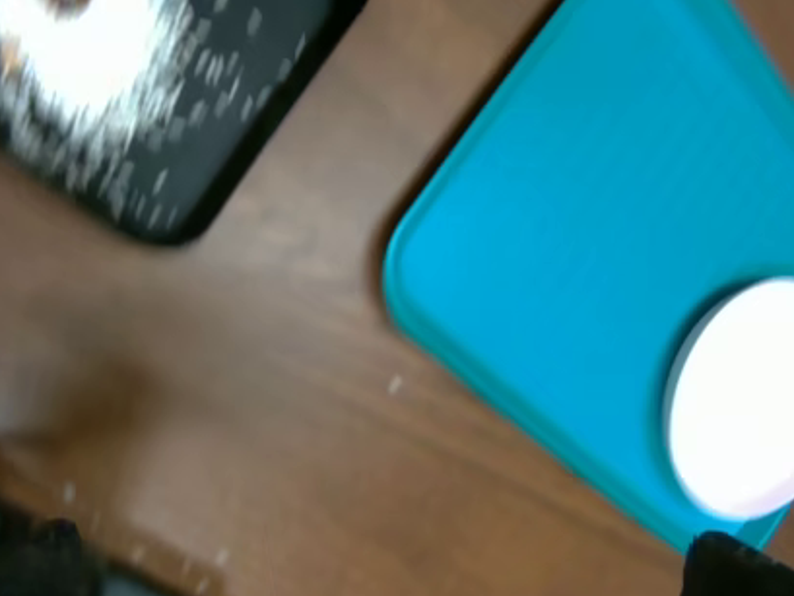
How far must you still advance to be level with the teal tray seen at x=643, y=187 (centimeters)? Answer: approx. 35.8 cm
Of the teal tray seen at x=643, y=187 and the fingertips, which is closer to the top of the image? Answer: the teal tray seen at x=643, y=187
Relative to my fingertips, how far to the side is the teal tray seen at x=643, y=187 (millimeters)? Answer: 172 mm to the right
